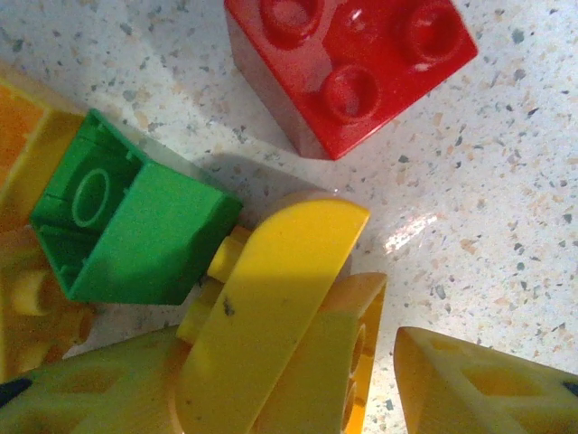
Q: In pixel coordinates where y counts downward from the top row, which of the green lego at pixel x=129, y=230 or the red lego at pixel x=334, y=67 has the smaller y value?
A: The red lego
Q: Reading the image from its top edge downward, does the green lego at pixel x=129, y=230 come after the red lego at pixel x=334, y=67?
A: Yes
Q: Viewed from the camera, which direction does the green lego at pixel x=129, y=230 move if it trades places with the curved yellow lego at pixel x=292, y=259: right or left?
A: Right
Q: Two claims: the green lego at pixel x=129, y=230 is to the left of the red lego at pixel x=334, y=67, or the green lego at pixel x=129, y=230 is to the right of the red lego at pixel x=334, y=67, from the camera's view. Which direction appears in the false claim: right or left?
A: Right
